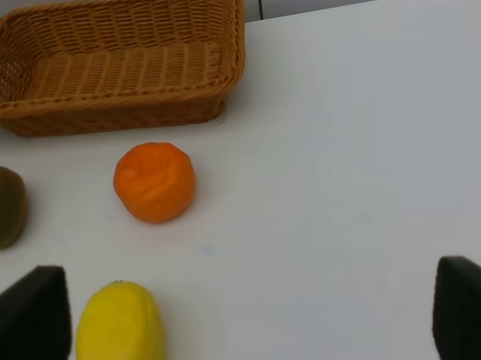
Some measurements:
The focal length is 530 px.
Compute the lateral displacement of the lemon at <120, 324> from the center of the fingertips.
Left 7.3 centimeters

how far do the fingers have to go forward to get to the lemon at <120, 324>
18.2 centimeters

